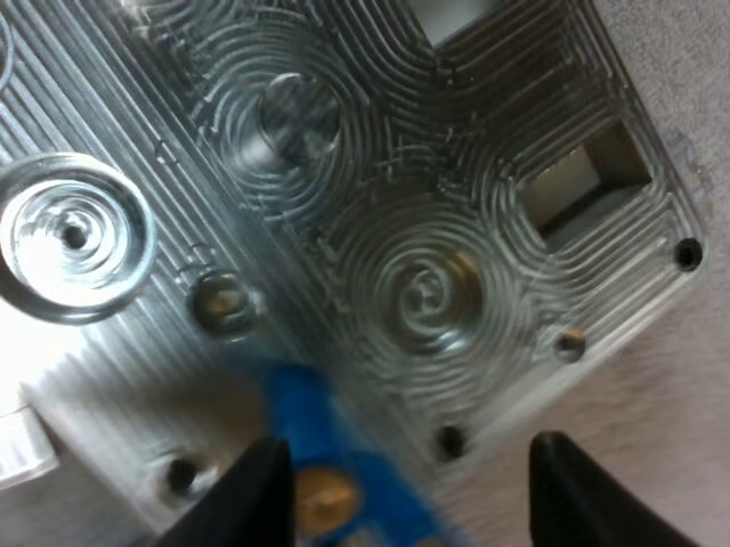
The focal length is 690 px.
Camera-to-spot at (x=529, y=46) range?
=> Around 18.7 cm
Taking depth into account, what's the distance between the spot at (x=529, y=46) and the spot at (x=191, y=207)?
=> Around 9.9 cm
The spot at (x=145, y=54) vs the spot at (x=608, y=425): is the first one nearer the camera? Return a boolean.
=> True
camera to the spot at (x=65, y=121) distance pls
=> Around 15.7 cm
So how far away from us is the spot at (x=19, y=242) in this picture?
=> Around 16.1 cm
What's the as-the-crow-flies distance from the spot at (x=19, y=242) to the spot at (x=108, y=68)?
=> Around 4.5 cm
If I'm looking through this camera, how far away is the spot at (x=191, y=207)?
=> Around 16.7 cm
